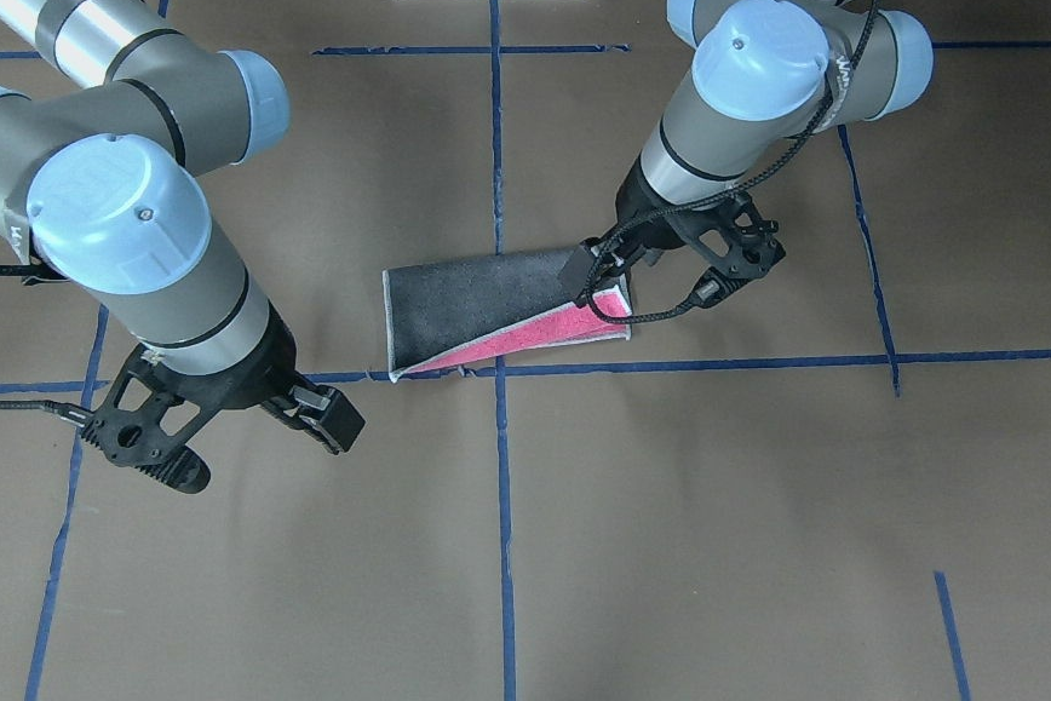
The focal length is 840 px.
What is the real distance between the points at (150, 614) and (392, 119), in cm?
54.9
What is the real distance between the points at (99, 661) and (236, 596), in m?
0.12
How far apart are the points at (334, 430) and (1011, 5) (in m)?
0.98
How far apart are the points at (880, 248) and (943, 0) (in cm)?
37.9
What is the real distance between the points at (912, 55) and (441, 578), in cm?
57.9
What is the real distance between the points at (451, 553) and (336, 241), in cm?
34.3
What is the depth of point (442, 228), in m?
0.90
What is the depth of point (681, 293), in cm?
88.0
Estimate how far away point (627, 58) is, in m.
1.00
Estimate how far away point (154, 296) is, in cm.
44.1
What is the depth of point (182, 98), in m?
0.54
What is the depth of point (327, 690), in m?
0.71
